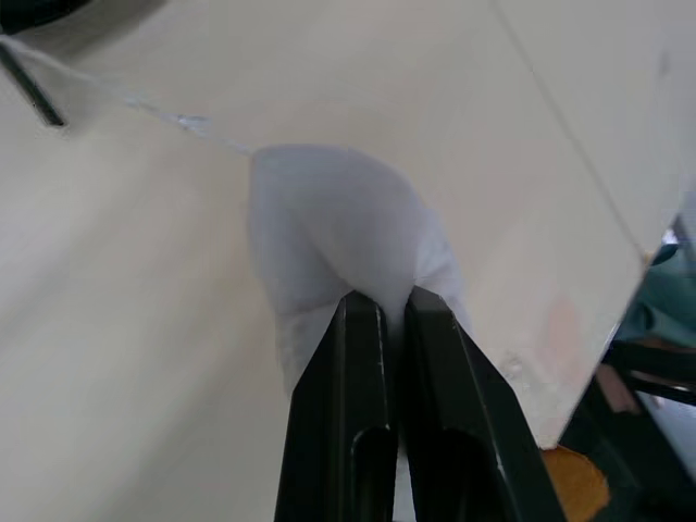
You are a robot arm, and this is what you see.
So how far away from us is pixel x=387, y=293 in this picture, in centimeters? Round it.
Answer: 8
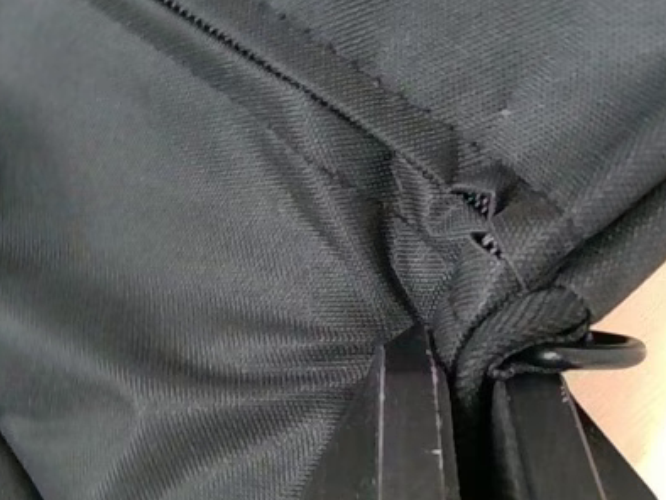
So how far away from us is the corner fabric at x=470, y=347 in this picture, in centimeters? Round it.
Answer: 8
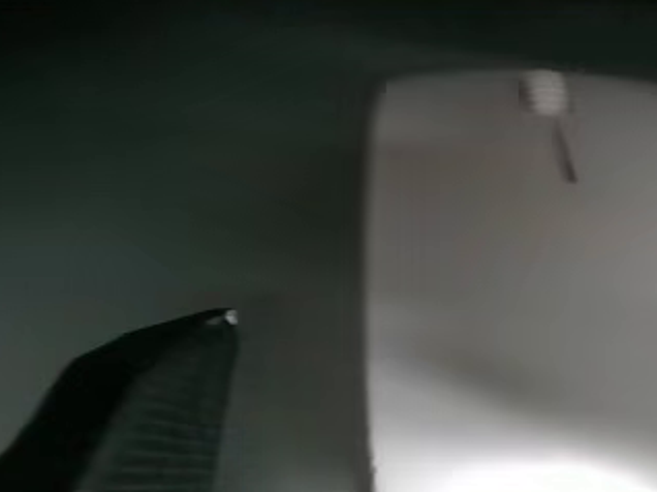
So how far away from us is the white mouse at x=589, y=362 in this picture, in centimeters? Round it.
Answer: 9
